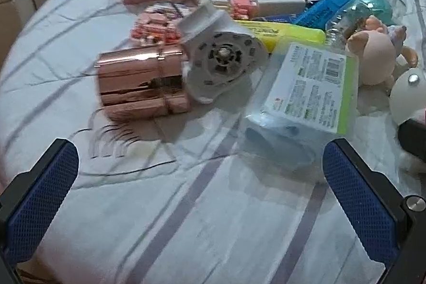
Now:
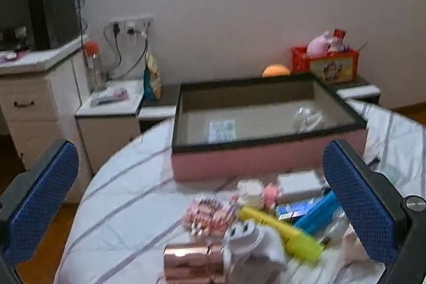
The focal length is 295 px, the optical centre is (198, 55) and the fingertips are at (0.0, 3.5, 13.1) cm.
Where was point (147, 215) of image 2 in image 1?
[88, 38]
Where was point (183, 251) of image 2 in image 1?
[124, 58]
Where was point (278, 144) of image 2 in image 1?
out of view
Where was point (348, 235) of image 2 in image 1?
[354, 39]
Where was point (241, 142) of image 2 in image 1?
out of view
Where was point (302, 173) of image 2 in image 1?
out of view
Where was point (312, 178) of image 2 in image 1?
out of view
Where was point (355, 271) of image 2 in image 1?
[366, 99]
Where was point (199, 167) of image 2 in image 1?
out of view
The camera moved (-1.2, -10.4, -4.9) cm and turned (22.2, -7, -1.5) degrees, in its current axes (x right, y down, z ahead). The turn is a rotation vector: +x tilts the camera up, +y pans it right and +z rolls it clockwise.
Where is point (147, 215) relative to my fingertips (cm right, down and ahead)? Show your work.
In image 1: (88, 38)
Lens distortion: too large to triangulate
Estimated depth: about 30.9 cm
Right of the camera: about -6.0 cm
Down from the camera: about 18.9 cm
From the fingertips = (right, down, depth) - fingertips = (-6.0, 18.9, 30.9) - (0.0, 3.5, 13.1) = (-6.0, 15.4, 17.8) cm
Between the fingers? no
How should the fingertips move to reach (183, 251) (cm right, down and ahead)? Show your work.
In image 1: (124, 58)
Lens distortion: too large to triangulate
Estimated depth: about 21.5 cm
Right of the camera: about -1.3 cm
Down from the camera: about 17.0 cm
From the fingertips = (right, down, depth) - fingertips = (-1.3, 17.0, 21.5) - (0.0, 3.5, 13.1) = (-1.3, 13.5, 8.4) cm
Between the fingers? no
